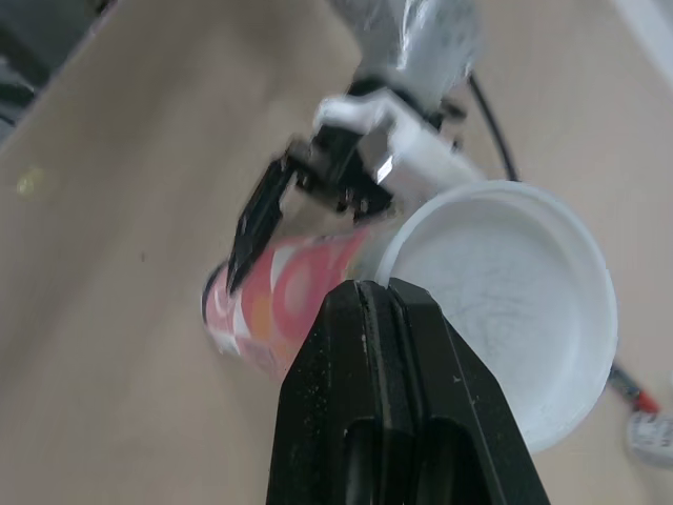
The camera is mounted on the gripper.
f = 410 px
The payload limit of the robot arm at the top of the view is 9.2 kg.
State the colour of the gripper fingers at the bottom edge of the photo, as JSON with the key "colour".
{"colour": "black"}
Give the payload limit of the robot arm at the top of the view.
9.2 kg
Give me the range from the camera to the spot at pixel x=122, y=273.
215 millimeters
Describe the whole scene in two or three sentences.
A black gripper reaches in from the bottom of the view over a light tan surface, next to a round white container. Behind it, a pink patterned cylinder lies on its side near another robot arm with a black gripper. A few blurry items sit at the edges of the photo.
The point at x=278, y=305 from the point at x=504, y=305, distance?
78 millimeters
What distance separates the point at x=278, y=305 from the camera?
150 millimeters
Which would the camera see as farther away: the point at x=504, y=305 or the spot at pixel x=339, y=133?
The spot at pixel x=339, y=133
